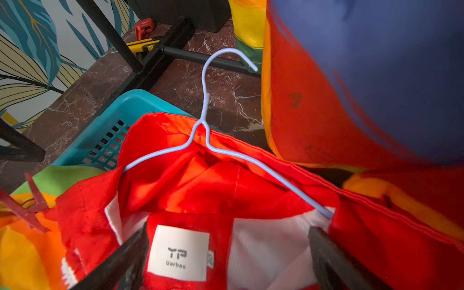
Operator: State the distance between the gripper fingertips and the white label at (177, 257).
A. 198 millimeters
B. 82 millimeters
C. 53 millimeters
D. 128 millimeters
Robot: C
